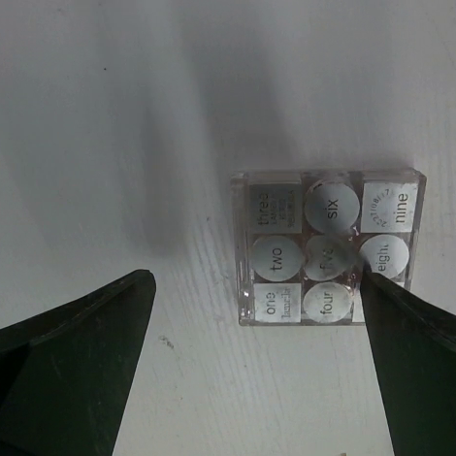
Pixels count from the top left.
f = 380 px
Ignore everything else; how wide is the brown eyeshadow palette seen at <309, 227>, in centimeters?

7

For this image, determine the depth of the brown eyeshadow palette seen at <309, 227>. (Unit: centimeters)

14

